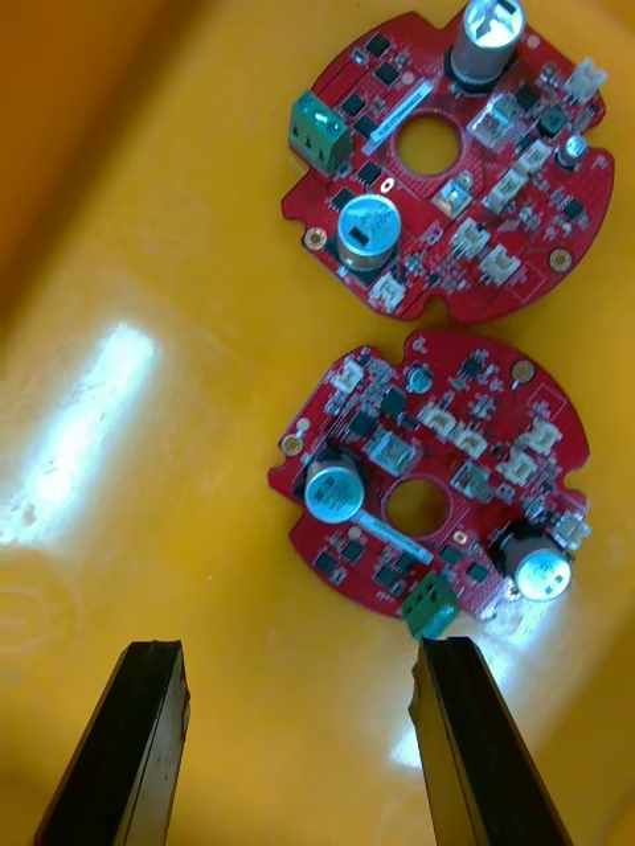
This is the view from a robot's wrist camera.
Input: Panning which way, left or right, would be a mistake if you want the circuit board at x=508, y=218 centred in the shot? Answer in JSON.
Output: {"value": "left"}
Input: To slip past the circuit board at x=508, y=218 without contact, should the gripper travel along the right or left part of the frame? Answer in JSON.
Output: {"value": "left"}
